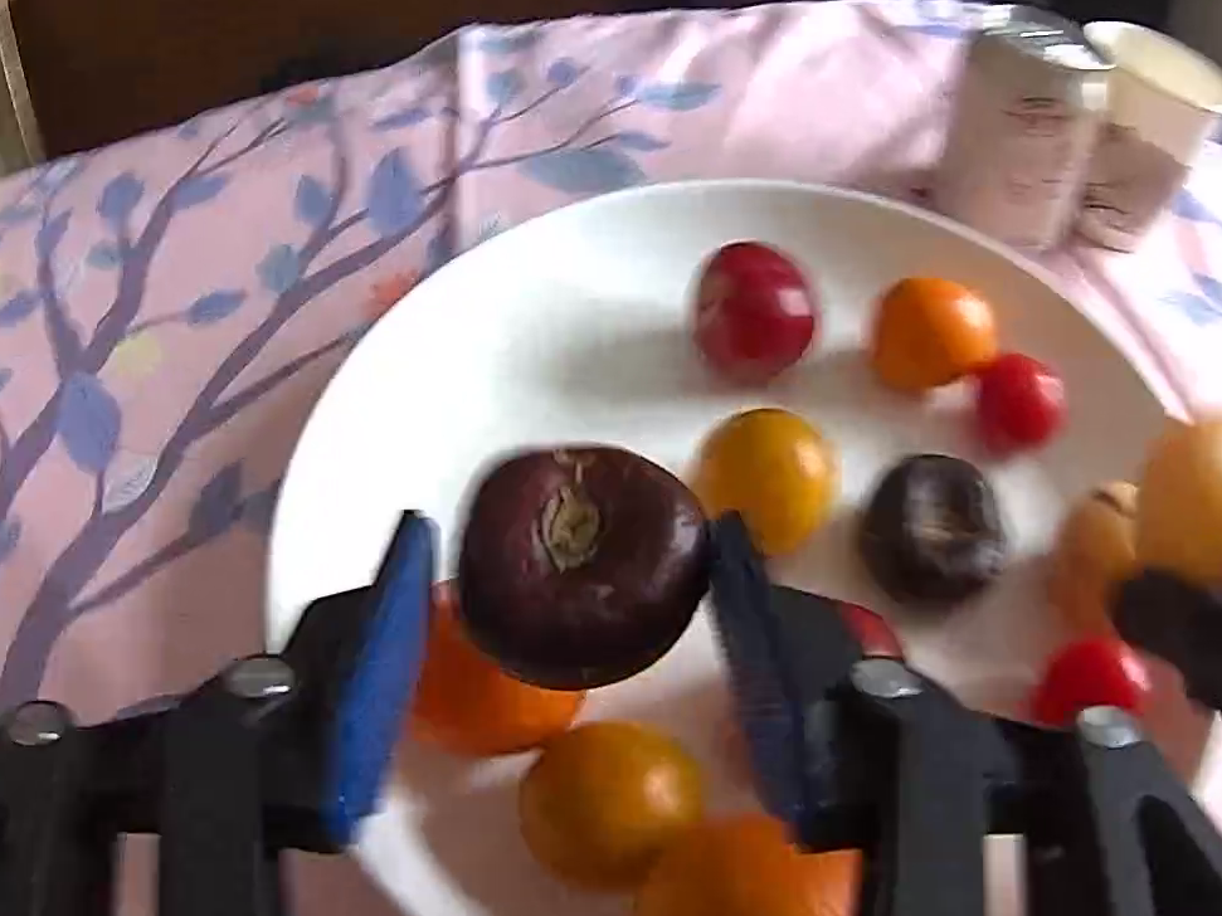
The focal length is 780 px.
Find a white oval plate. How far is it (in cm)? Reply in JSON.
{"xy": [549, 334], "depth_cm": 24.3}
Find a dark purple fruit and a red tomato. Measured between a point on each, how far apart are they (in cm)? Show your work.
Dark purple fruit: at (583, 544), depth: about 11.0 cm
Red tomato: at (751, 311), depth: about 21.3 cm
Difference in the image plane: about 6.2 cm
Depth difference = 21.3 - 11.0 = 10.3 cm
Straight-line distance = sqrt(difference in the image plane^2 + depth difference^2) = sqrt(6.2^2 + 10.3^2) = 12.0 cm
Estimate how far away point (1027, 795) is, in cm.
6.2
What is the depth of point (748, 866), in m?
0.098
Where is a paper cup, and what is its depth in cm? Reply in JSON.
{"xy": [1171, 101], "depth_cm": 21.8}
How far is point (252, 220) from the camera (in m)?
0.310
